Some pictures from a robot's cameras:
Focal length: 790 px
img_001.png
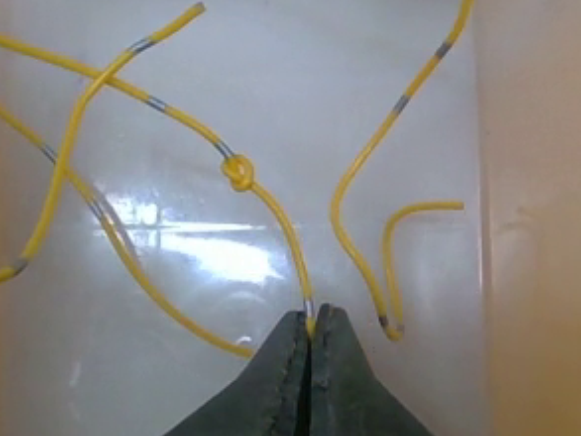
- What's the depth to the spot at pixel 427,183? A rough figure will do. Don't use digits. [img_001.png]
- One hundred sixty-two millimetres.
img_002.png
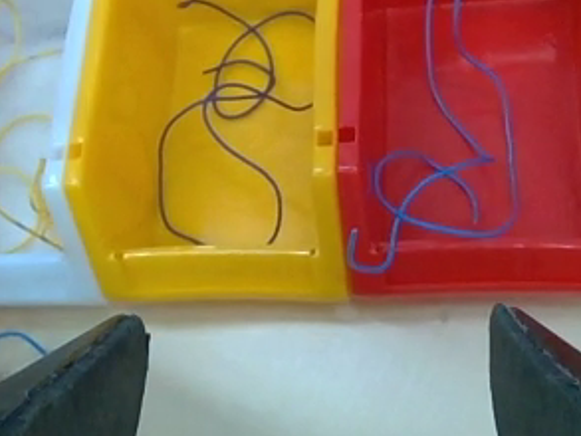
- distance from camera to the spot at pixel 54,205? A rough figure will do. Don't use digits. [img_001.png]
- One hundred sixty-two millimetres.
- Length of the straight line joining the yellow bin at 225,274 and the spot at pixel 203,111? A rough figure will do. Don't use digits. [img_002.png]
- One hundred ten millimetres.
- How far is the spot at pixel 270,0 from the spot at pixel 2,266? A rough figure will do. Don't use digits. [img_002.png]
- One hundred ninety-two millimetres.
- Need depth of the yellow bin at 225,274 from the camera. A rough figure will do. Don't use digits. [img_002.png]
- Three hundred fifty-eight millimetres.
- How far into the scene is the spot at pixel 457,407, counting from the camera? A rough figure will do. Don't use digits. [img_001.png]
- One hundred fifty-five millimetres.
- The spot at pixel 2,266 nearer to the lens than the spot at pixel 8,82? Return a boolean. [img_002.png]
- True
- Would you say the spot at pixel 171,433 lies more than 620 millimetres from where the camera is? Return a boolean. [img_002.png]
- False
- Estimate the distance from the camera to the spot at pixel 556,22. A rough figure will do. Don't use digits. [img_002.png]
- Three hundred ninety-two millimetres.
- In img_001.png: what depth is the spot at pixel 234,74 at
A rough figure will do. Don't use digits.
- One hundred sixty-seven millimetres.
